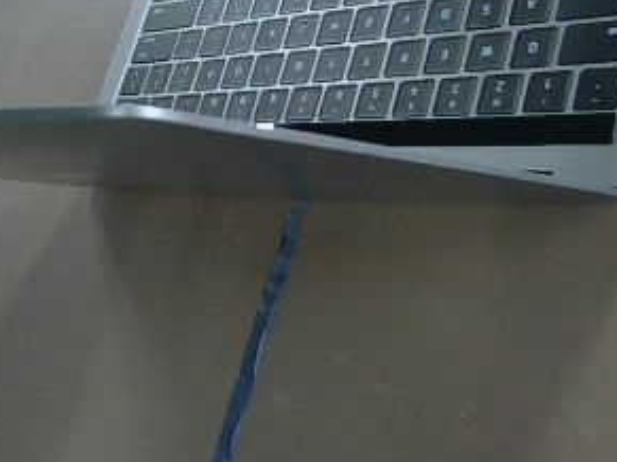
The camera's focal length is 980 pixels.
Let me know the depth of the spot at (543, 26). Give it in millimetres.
approximately 355 millimetres
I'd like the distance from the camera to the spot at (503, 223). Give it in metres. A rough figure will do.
approximately 0.35 metres
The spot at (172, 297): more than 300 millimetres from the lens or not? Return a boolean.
true
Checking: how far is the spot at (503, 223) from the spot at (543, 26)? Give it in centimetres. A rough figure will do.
approximately 7 centimetres
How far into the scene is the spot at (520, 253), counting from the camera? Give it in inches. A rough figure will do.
approximately 13 inches
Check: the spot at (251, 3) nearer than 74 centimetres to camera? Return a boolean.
true
